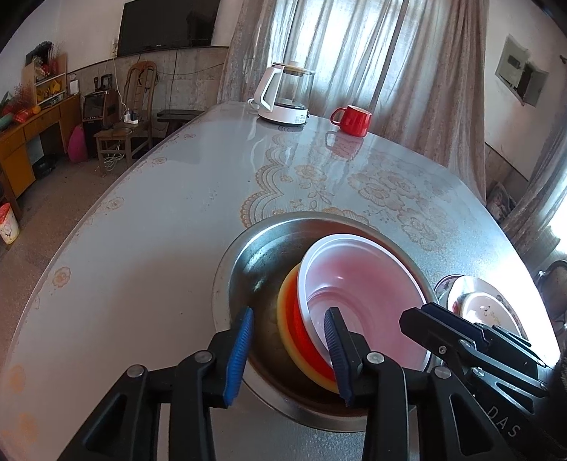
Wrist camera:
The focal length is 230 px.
distance between the surface at <173, 221> and the surface at <164, 251>: 1.8 inches.
point-to-point distance the surface at <122, 336>–the surface at <280, 225>: 6.3 inches.
measured depth of the surface at <140, 94>: 60.0 inches.
range to the surface at <280, 225>: 7.3 inches.
the surface at <164, 251> distance from viewpoint: 8.1 inches.
further back: the surface at <464, 269> or the surface at <301, 289>: The surface at <464, 269>.
closer one (the surface at <173, 221>, the surface at <122, 336>): The surface at <122, 336>.
